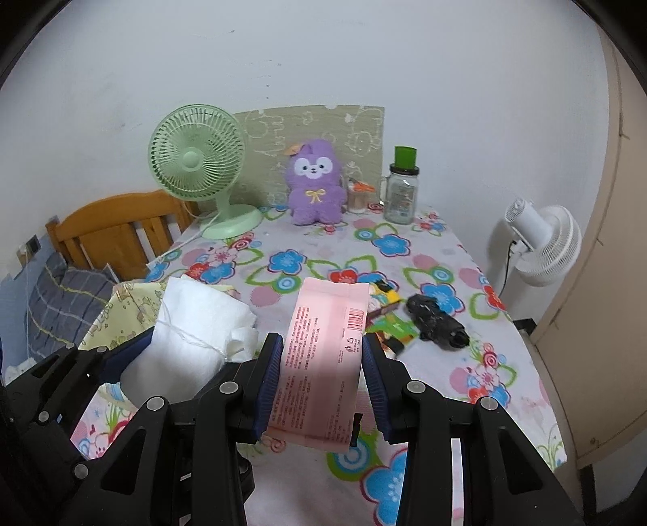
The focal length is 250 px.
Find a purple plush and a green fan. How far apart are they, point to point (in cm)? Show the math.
Purple plush: at (313, 182), depth ≈ 54.8 cm
Green fan: at (198, 162), depth ≈ 40.2 cm
Difference across the image ≈ 21.9 cm
Depth difference = 54.8 − 40.2 = 14.6 cm
Distance = √(difference across the image² + depth difference²) = √(21.9² + 14.6²) = 26.3 cm
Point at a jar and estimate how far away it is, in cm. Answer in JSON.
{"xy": [402, 190], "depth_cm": 52.9}
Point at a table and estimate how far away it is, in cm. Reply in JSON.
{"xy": [506, 389], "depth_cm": 23.6}
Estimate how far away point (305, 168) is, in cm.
55.3
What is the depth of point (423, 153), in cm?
59.7
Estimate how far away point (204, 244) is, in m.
0.545
